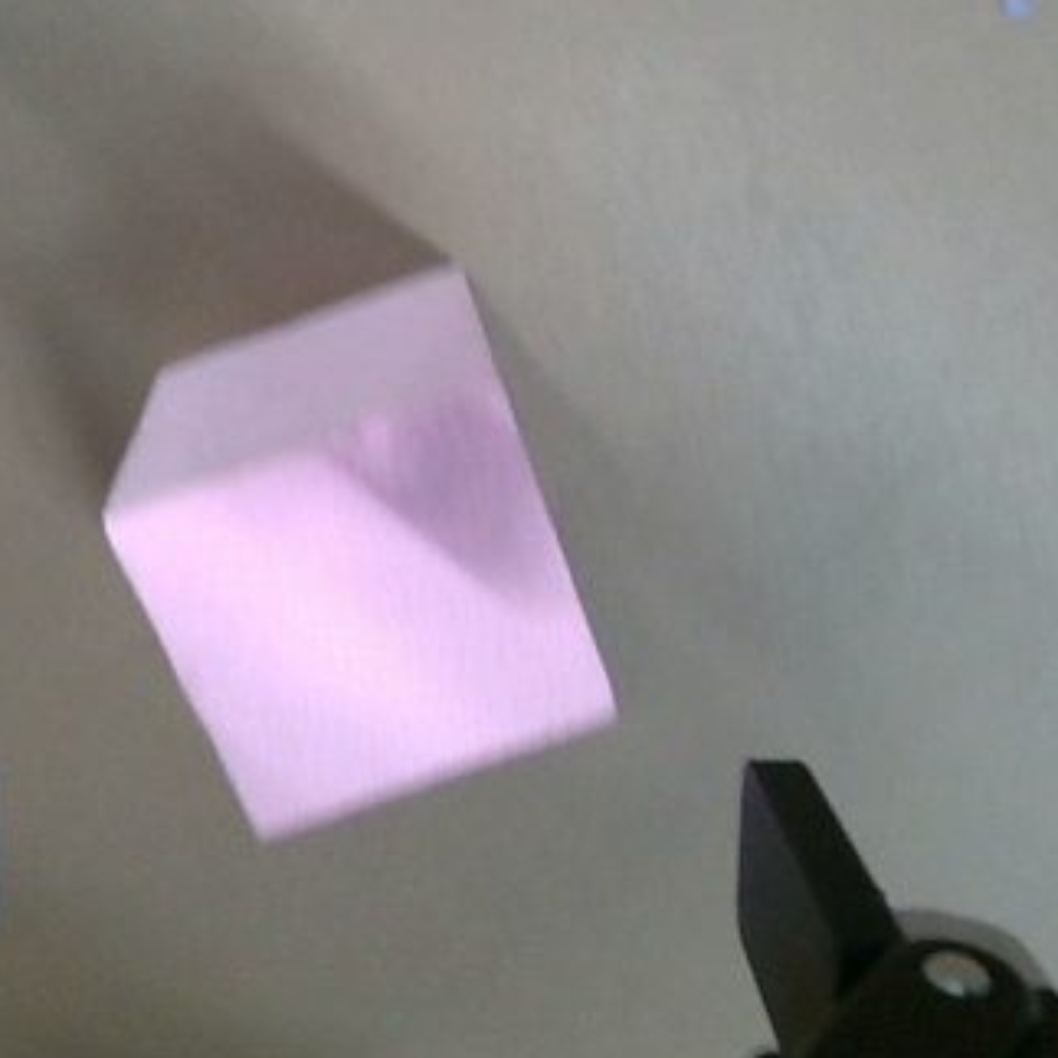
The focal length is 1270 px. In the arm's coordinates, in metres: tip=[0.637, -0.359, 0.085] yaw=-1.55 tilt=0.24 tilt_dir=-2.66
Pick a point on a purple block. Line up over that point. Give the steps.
Purple block: pixel (325, 519)
Going straight down, the gripper lands at: (360, 704)
Gap right in the picture ≈ -0.003 m
Gap up in the picture ≈ 0.031 m
Picture right, in the arm's axes = (cos(yaw), sin(yaw)) = (cos(-1.55), sin(-1.55)) = (0.021, -1.000)
Picture up, in the arm's axes = (-sin(yaw), cos(yaw)) = (1.000, 0.021)
Move = gap right × picture right + gap up × picture up = -0.003 × (0.021, -1.000) + 0.031 × (1.000, 0.021) = (0.031, 0.004) m
New position = tip + move = (0.637, -0.359) + (0.031, 0.004) = (0.668, -0.355) m
Distance to move = √(0.031² + 0.004²) = 0.031 m
Lined up before the move (within 0.02 m)? 0.031 ≥ 0.02, so no
